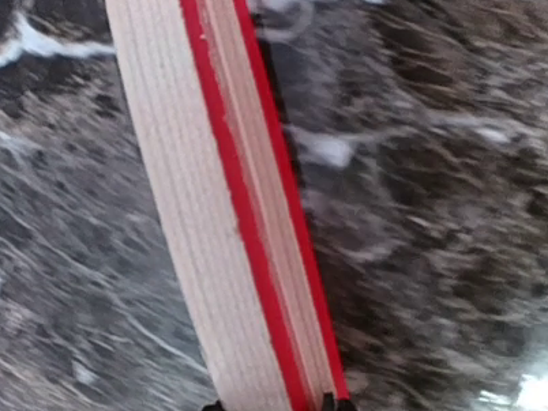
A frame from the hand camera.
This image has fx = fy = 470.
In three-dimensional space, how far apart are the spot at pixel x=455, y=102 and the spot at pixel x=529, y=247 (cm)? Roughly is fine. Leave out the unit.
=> 3
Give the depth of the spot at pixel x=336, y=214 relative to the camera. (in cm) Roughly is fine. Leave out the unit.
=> 9
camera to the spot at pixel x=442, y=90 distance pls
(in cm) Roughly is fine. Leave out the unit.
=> 8
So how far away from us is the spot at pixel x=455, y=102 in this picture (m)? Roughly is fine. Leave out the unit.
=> 0.08
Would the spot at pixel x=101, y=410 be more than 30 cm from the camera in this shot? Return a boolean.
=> False
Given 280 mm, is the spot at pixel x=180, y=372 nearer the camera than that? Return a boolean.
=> True
